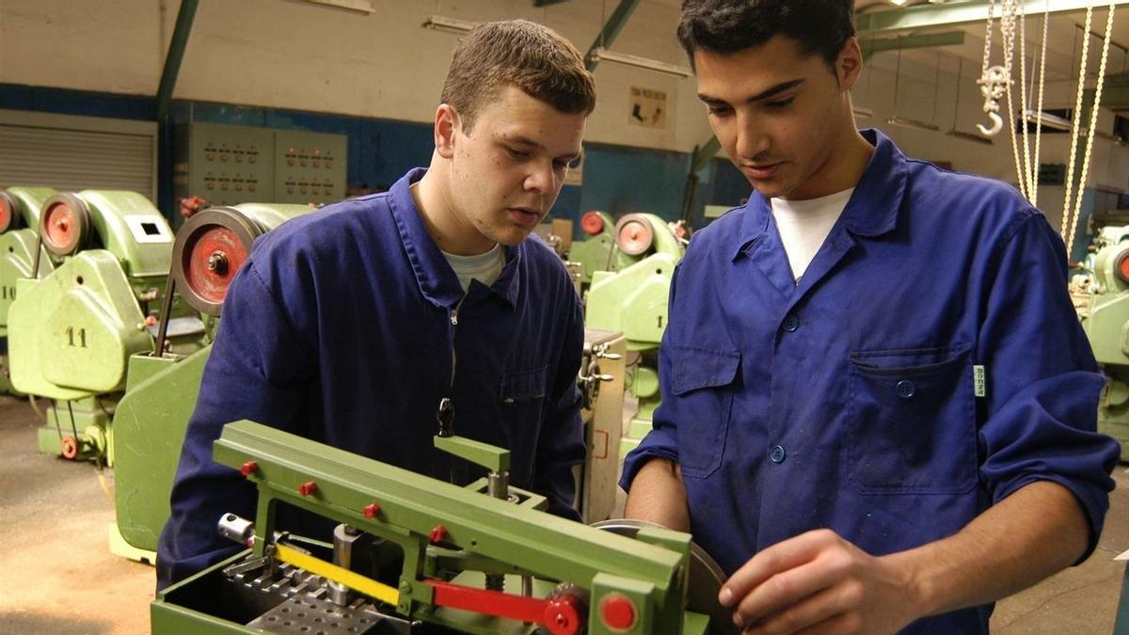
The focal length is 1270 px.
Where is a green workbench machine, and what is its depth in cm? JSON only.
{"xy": [431, 557], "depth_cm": 141.5}
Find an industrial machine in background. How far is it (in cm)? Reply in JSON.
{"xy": [177, 373], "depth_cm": 302.3}
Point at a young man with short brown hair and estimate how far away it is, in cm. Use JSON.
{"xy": [414, 305], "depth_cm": 182.3}
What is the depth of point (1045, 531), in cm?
144.5
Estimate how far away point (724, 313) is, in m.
1.758
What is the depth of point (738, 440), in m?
1.712
